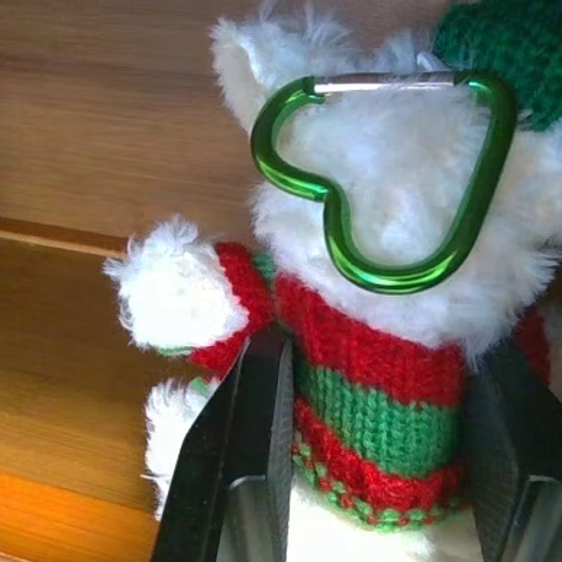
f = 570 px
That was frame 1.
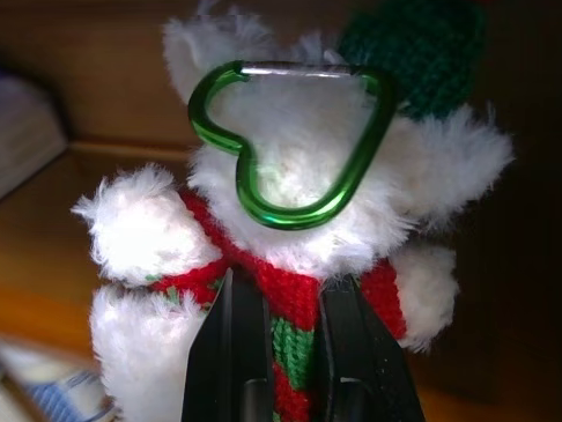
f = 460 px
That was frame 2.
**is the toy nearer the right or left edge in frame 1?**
right

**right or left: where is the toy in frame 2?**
left

